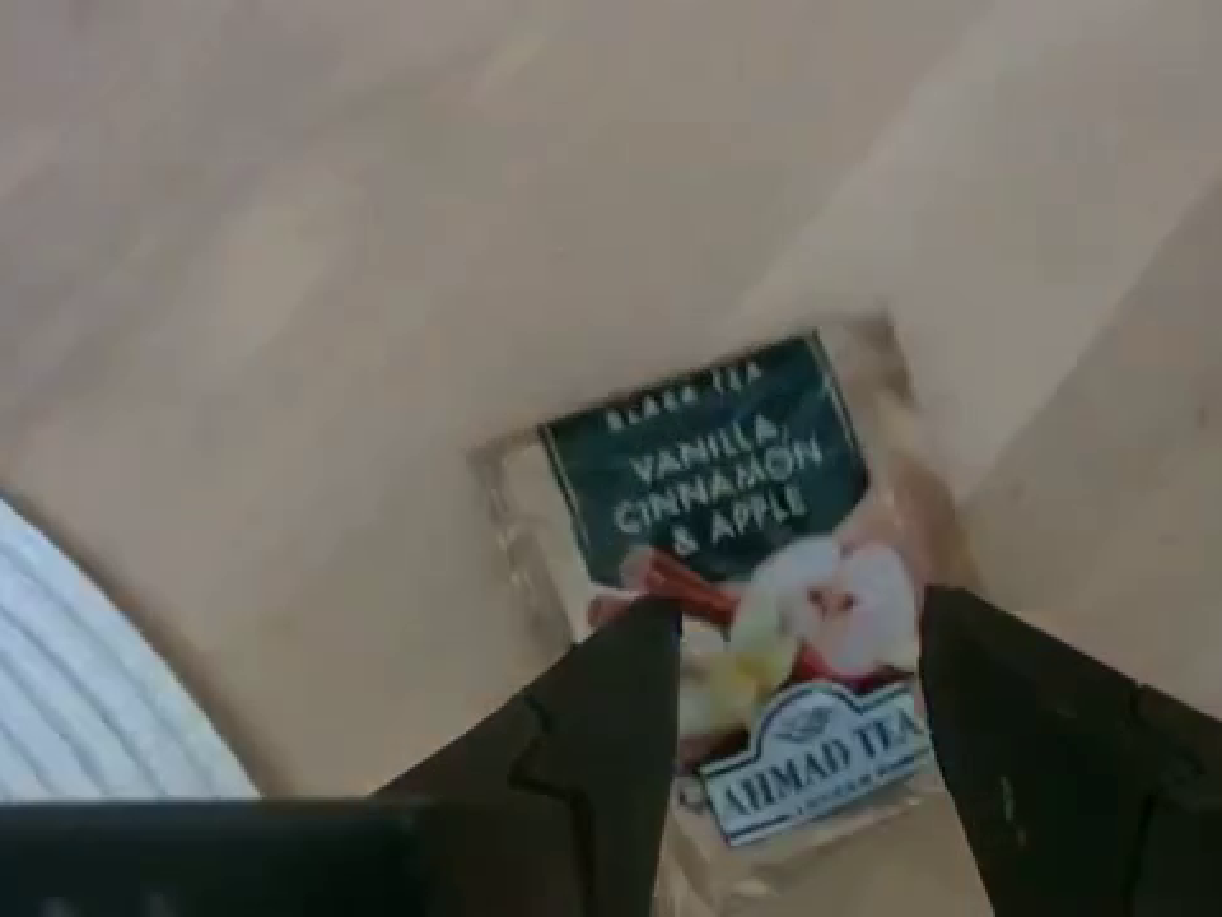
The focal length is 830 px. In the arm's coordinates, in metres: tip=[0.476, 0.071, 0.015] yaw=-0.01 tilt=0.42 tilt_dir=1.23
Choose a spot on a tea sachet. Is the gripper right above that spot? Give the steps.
Tea sachet: at (749, 599)
Where the gripper would land: (782, 604)
Gap right in the picture: about -0.005 m
Gap up in the picture: about 0.001 m
Picture right, in the arm's axes = (cos(yaw), sin(yaw)) = (cos(-0.01), sin(-0.01)) = (1.000, -0.010)
Picture up, in the arm's axes = (-sin(yaw), cos(yaw)) = (0.010, 1.000)
Move = gap right * picture right + gap up * picture up = -0.005 * (1.000, -0.010) + 0.001 * (0.010, 1.000) = (-0.005, 0.001) m
Goal = tip + move = (0.476, 0.071) + (-0.005, 0.001) = (0.471, 0.072) m
Length of the move = sqrt((-0.005)^2 + 0.001^2) = 0.005 m
Lined up (within 0.02 m)? 0.005 < 0.02, so yes
